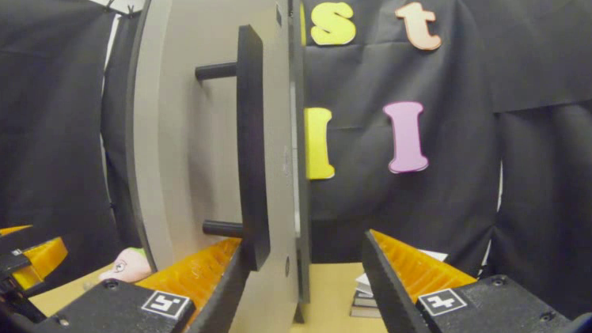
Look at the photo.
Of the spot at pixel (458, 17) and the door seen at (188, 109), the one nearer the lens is the door seen at (188, 109).
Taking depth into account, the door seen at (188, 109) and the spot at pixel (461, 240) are 116 cm apart.
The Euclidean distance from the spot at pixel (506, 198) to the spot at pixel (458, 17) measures 93 cm.
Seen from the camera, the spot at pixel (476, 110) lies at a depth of 82 cm.
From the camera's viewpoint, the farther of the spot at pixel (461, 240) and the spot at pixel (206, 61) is the spot at pixel (461, 240).
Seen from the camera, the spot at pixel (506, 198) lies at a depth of 77 cm.
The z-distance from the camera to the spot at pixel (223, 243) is 14 cm.
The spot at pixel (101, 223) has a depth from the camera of 92 cm.
